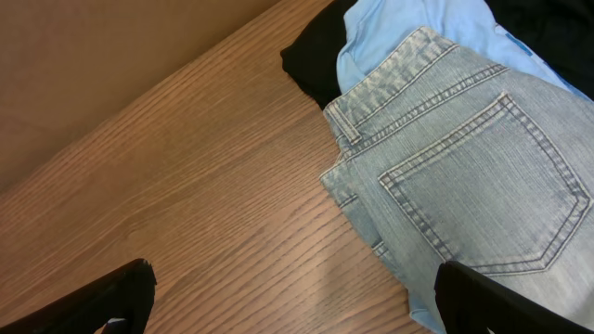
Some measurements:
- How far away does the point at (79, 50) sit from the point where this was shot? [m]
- 0.335 meters
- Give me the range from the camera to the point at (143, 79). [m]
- 0.407 meters
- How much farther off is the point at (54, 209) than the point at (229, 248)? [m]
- 0.069 meters
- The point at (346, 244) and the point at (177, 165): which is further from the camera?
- the point at (177, 165)
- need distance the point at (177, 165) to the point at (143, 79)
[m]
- 0.133 meters
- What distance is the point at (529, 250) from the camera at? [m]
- 0.240 meters
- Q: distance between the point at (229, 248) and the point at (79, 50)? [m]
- 0.279 meters
